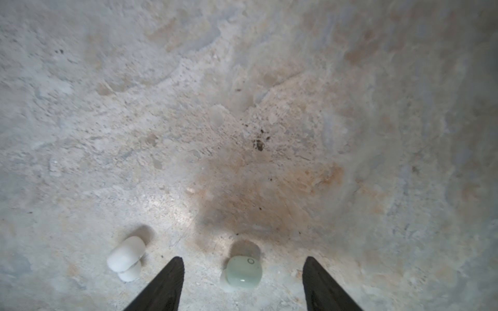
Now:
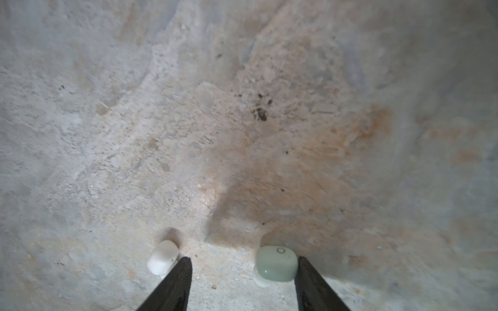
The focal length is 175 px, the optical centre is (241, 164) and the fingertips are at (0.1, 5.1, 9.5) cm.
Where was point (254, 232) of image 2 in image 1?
[227, 241]
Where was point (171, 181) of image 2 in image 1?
[159, 179]
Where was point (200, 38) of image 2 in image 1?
[226, 71]
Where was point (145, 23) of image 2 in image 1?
[181, 38]
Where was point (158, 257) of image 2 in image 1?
[124, 253]
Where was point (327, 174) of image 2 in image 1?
[295, 203]
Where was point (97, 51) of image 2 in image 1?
[120, 38]
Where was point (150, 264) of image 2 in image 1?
[111, 260]
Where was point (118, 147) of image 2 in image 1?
[109, 131]
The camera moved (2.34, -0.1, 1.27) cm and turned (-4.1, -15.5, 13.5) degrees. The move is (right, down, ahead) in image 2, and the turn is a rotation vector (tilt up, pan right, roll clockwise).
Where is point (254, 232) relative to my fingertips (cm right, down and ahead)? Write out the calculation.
Match in image 1: (227, 241)
Lens distortion: small
Corrected for the turn = (227, 241) rotated by (4.1, 15.5, -13.5) degrees = (291, 224)
Parallax in x = 291 - 254 = 37 px
Pixels from centre = 291 - 241 = 50 px
Depth = (focal length · move right - pixels from centre · move ahead) / parallax = (175 · 2.34 - 50 · 1.27) / 37 = (409.5 - 63.5) / 37 = 346 / 37 = 9.4 cm
Right of the camera ≈ 0.7 cm
Down from the camera ≈ 3.4 cm
Offset = (right, down, depth) - fingertips = (0.7, 3.4, 9.4) - (0.1, 5.1, 9.5) = (0.6, -1.7, -0.1) cm
Between the fingers? maybe
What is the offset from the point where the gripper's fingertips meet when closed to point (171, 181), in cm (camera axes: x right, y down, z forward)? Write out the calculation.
Match in image 1: (159, 179)
Lens distortion: small
Corrected for the turn = (159, 179) rotated by (4.1, 15.5, -13.5) degrees = (215, 178)
Parallax in x = 215 - 171 = 44 px
Pixels from centre = 215 - 241 = -26 px
Depth = (focal length · move right - pixels from centre · move ahead) / parallax = (175 · 2.34 - (-26) · 1.27) / 44 = (409.5 - (-33.02)) / 44 = 442.52 / 44 = 10.1 cm
Right of the camera = (x - centre x) · depth / focal length = (171 - 241) · 10.1 / 175 = -4.0 cm
Down from the camera = (y - centre y) · depth / focal length = (181 - 164) · 10.1 / 175 = 1.0 cm
Offset = (right, down, depth) - fingertips = (-4.0, 1.0, 10.1) - (0.1, 5.1, 9.5) = (-4.1, -4.1, 0.6) cm
Between the fingers? no
